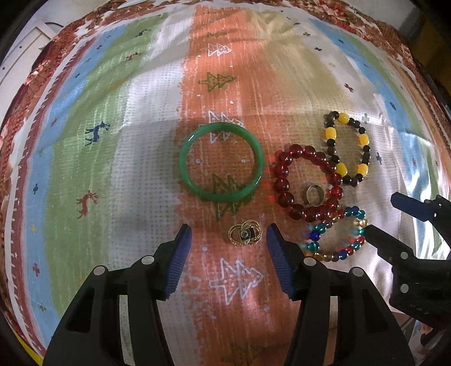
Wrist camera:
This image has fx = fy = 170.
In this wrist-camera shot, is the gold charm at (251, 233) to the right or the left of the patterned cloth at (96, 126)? right
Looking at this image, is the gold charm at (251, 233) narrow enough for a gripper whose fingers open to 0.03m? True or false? True
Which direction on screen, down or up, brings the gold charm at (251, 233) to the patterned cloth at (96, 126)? up
